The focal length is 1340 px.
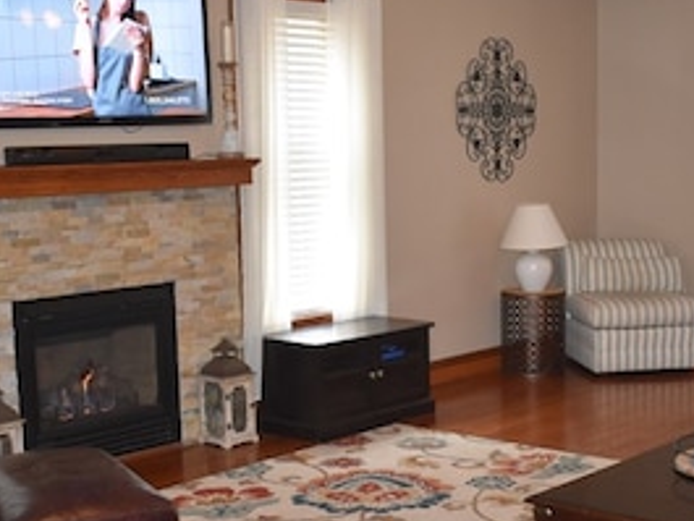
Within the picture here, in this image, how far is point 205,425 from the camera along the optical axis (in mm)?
6820

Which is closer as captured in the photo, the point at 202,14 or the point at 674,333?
the point at 202,14

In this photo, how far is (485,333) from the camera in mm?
8767

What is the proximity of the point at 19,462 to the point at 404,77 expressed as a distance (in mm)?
4262

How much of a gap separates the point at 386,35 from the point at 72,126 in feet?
7.57

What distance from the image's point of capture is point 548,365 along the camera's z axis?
8593mm

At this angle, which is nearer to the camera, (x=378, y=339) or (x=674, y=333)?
(x=378, y=339)

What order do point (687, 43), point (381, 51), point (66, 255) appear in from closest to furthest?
point (66, 255) < point (381, 51) < point (687, 43)

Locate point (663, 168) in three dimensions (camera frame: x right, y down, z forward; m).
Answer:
(2.22, -0.64, 9.31)

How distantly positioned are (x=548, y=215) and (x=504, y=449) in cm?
235

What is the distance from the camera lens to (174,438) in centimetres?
676

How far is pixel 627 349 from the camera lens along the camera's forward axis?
8.37m

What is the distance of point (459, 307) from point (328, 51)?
6.65 feet

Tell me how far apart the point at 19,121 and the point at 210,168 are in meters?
0.95

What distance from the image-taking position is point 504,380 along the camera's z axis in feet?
27.6

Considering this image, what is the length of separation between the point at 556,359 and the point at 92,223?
349 cm

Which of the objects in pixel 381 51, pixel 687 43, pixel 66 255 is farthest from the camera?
pixel 687 43

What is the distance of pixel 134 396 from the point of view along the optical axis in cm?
661

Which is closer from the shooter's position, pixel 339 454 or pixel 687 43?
pixel 339 454

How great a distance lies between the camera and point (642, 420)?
23.5 feet

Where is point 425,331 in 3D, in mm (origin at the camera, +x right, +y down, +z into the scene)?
(436, 392, 7373)

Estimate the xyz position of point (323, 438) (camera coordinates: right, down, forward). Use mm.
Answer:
(-120, 911, 6807)

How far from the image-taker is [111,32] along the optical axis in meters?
6.35
